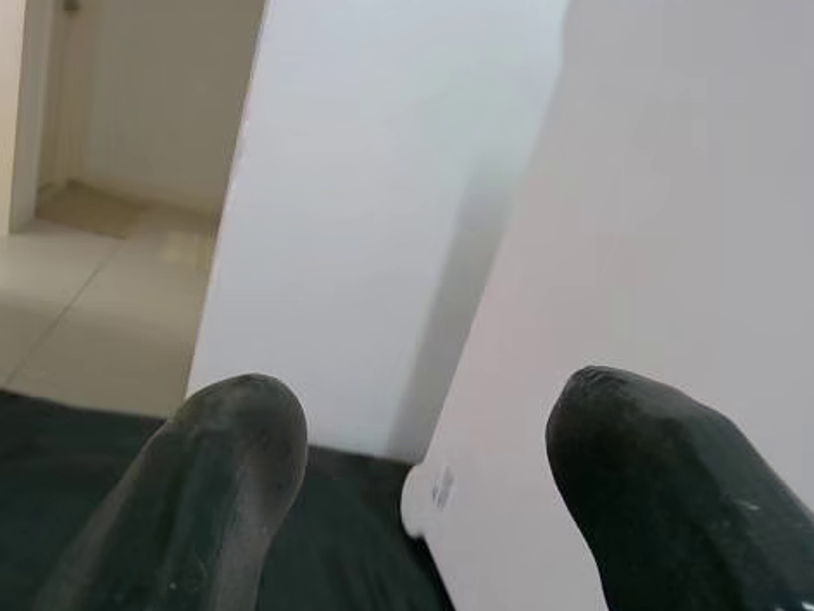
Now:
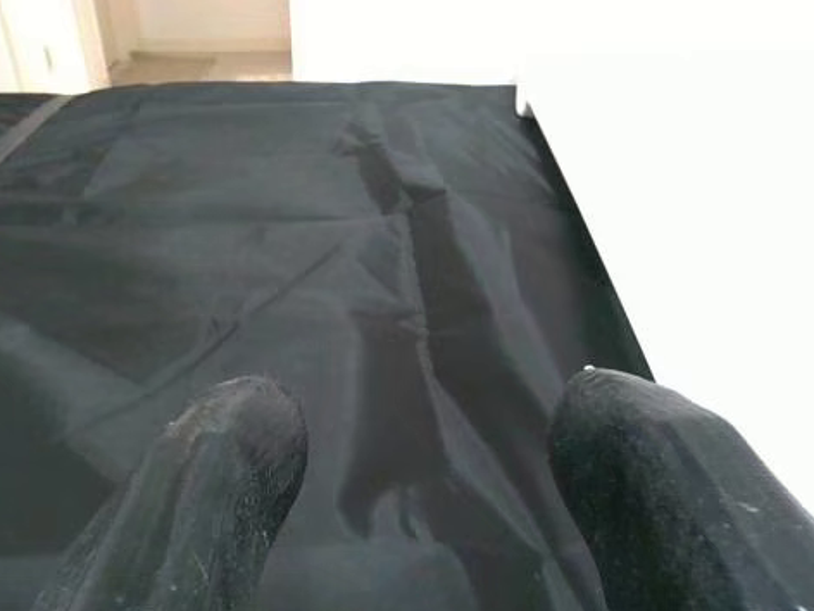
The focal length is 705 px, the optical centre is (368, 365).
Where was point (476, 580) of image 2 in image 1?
out of view
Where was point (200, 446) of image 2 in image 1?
on the gripper
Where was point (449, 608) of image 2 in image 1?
out of view
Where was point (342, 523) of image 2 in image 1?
out of view
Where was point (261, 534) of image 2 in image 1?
on the gripper
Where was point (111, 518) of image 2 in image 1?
on the gripper
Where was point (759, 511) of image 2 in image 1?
on the gripper
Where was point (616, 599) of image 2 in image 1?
on the gripper
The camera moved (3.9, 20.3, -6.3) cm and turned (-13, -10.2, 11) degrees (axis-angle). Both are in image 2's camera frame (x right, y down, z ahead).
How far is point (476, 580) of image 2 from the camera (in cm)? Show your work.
Same point in image 1: out of view, so can't triangulate
Estimated depth ≈ 20.7 cm
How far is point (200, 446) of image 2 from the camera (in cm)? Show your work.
Same point in image 1: it moves with the camera, so can't triangulate
Estimated depth ≈ 7.5 cm
